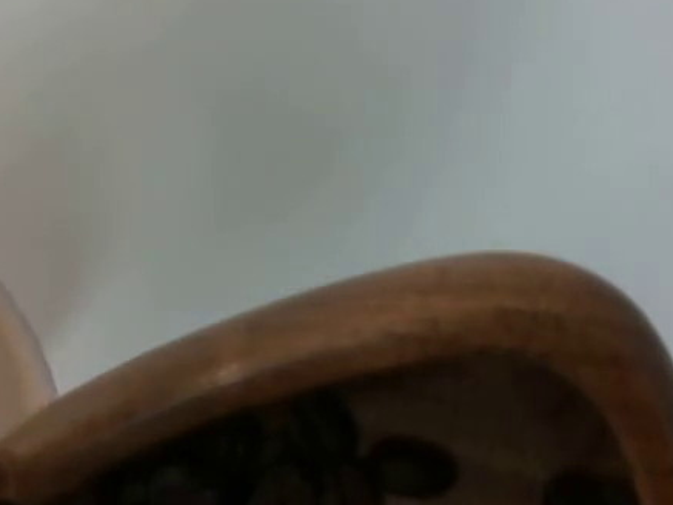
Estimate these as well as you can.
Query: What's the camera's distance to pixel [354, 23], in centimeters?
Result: Around 37.1cm.
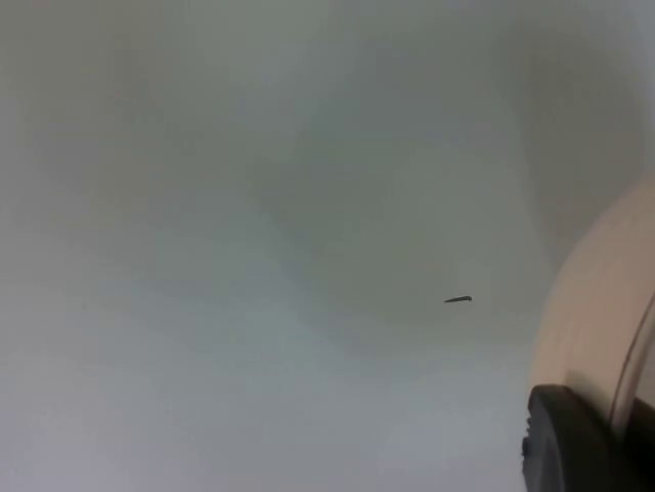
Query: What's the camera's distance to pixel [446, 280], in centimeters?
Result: Around 24.5cm.
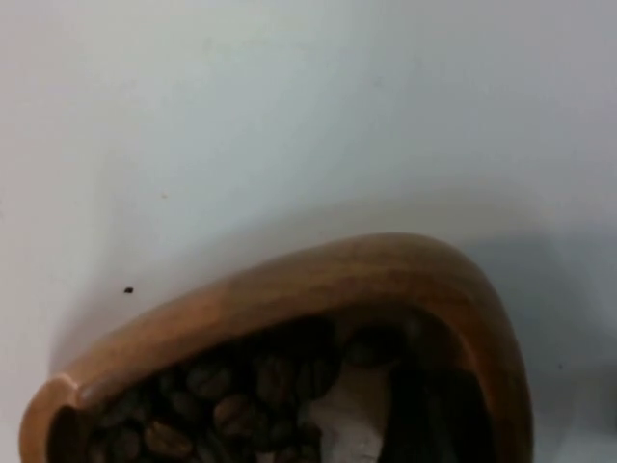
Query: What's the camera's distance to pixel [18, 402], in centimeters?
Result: Around 12.8cm.
